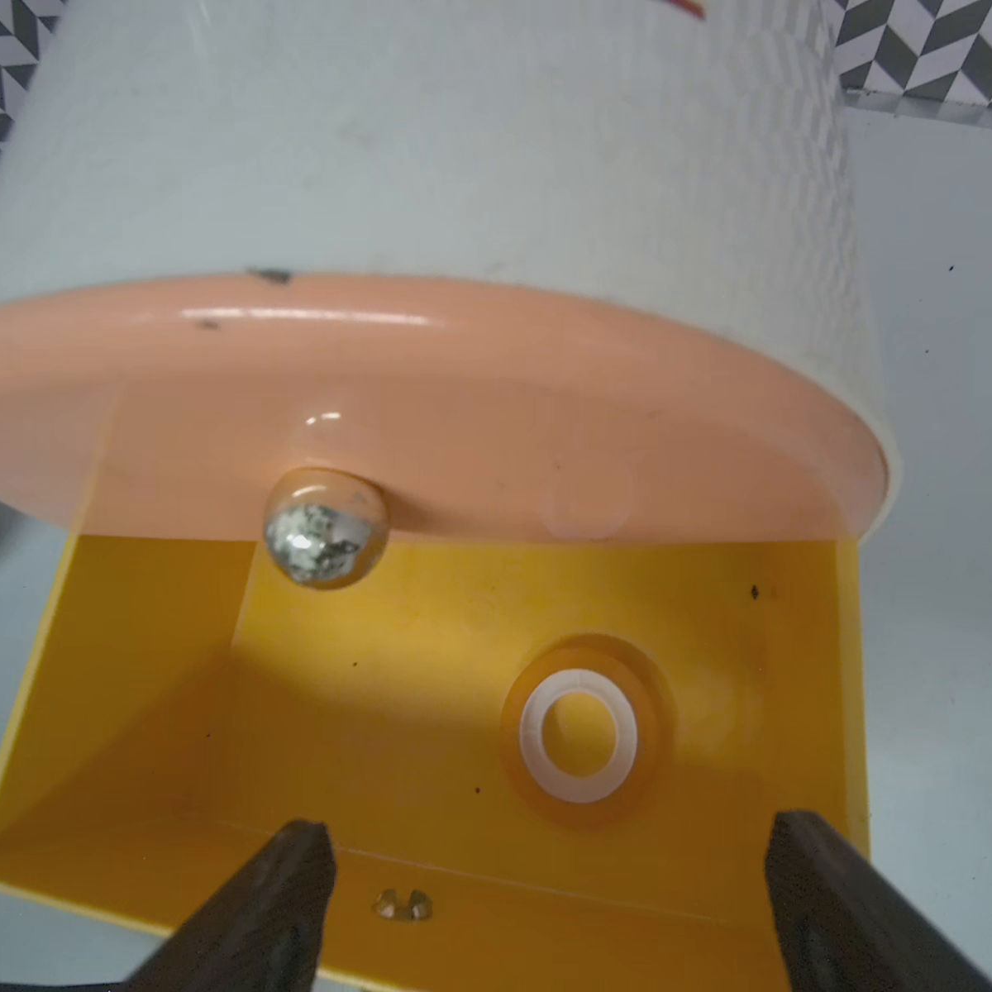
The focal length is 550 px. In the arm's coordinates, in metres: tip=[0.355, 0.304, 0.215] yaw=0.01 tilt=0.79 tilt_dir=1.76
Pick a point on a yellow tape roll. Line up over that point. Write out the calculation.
Yellow tape roll: pixel (578, 684)
Spot straight below the gripper: (573, 770)
Error right in the image ~ 0.002 m
Error up in the image ~ 0.027 m
Image right, in the arm's axes = (cos(yaw), sin(yaw)) = (cos(0.01), sin(0.01)) = (1.000, 0.010)
Image up, in the arm's axes = (-sin(yaw), cos(yaw)) = (-0.010, 1.000)
Move = error right * image right + error up * image up = 0.002 * (1.000, 0.010) + 0.027 * (-0.010, 1.000) = (0.002, 0.027) m
Target = tip + move = (0.355, 0.304) + (0.002, 0.027) = (0.357, 0.331) m
Distance to move = sqrt(0.002**2 + 0.027**2) = 0.027 m
Lined up before moving (within 0.02 m)? 0.027 >= 0.02, so no
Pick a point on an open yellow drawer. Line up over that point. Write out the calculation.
Open yellow drawer: pixel (127, 688)
Spot straight below the gripper: (573, 770)
Error right in the image ~ -0.147 m
Error up in the image ~ 0.022 m
Image right, in the arm's axes = (cos(yaw), sin(yaw)) = (cos(0.01), sin(0.01)) = (1.000, 0.010)
Image up, in the arm's axes = (-sin(yaw), cos(yaw)) = (-0.010, 1.000)
Move = error right * image right + error up * image up = -0.147 * (1.000, 0.010) + 0.022 * (-0.010, 1.000) = (-0.147, 0.021) m
Target = tip + move = (0.355, 0.304) + (-0.147, 0.021) = (0.208, 0.325) m
Distance to move = sqrt((-0.147)**2 + 0.021**2) = 0.148 m
Lined up before moving (within 0.02 m)? 0.148 >= 0.02, so no
